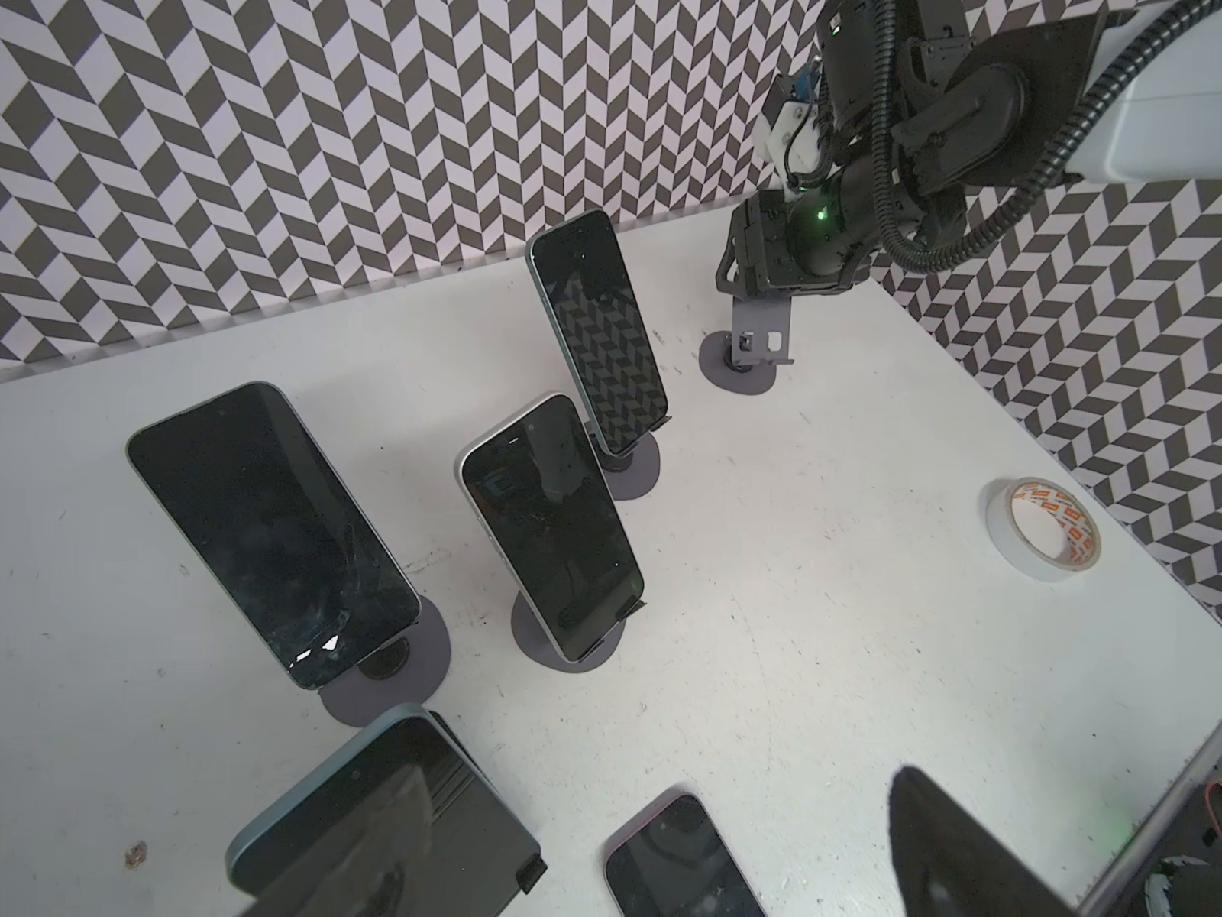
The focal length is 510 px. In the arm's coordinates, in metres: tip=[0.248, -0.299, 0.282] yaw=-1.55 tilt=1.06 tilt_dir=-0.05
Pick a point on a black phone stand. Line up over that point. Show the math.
Black phone stand: at (629, 472)
Where the gripper would land: (584, 848)
Gap right in the image ≈ 0.025 m
Gap up in the image ≈ 0.263 m
Image right, in the arm's axes = (cos(yaw), sin(yaw)) = (cos(-1.55), sin(-1.55)) = (0.021, -1.000)
Image up, in the arm's axes = (-sin(yaw), cos(yaw)) = (1.000, 0.021)
Move = gap right × image right + gap up × image up = 0.025 × (0.021, -1.000) + 0.263 × (1.000, 0.021) = (0.264, -0.019) m
New position = tip + move = (0.248, -0.299) + (0.264, -0.019) = (0.512, -0.318) m
Distance to move = √(0.264² + (-0.019)²) = 0.265 m
Lined up before moving (within 0.02 m)? 0.265 ≥ 0.02, so no
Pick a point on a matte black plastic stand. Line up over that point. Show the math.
Matte black plastic stand: at (405, 670)
Where the gripper would land: (584, 848)
Gap right in the image ≈ -0.126 m
Gap up in the image ≈ 0.094 m
Image right, in the arm's axes = (cos(yaw), sin(yaw)) = (cos(-1.55), sin(-1.55)) = (0.021, -1.000)
Image up, in the arm's axes = (-sin(yaw), cos(yaw)) = (1.000, 0.021)
Move = gap right × image right + gap up × image up = -0.126 × (0.021, -1.000) + 0.094 × (1.000, 0.021) = (0.091, 0.128) m
New position = tip + move = (0.248, -0.299) + (0.091, 0.128) = (0.339, -0.171) m
Distance to move = √(0.091² + 0.128²) = 0.157 m
Lined up before moving (within 0.02 m)? 0.157 ≥ 0.02, so no
